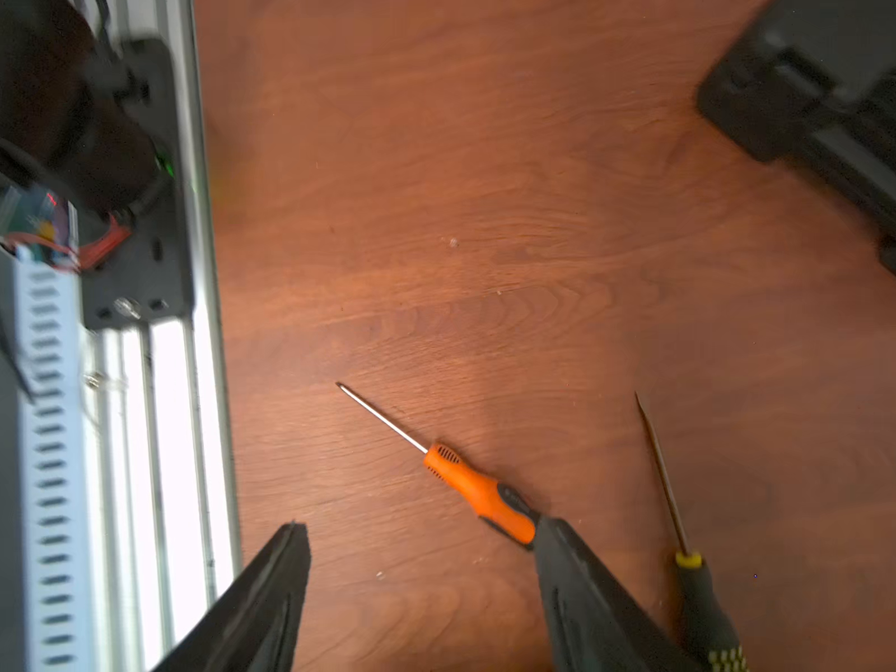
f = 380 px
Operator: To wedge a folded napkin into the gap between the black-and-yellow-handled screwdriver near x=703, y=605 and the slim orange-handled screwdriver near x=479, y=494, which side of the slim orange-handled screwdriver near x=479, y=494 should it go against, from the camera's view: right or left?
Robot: right
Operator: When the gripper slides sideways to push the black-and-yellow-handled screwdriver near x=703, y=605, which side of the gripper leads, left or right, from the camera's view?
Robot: right
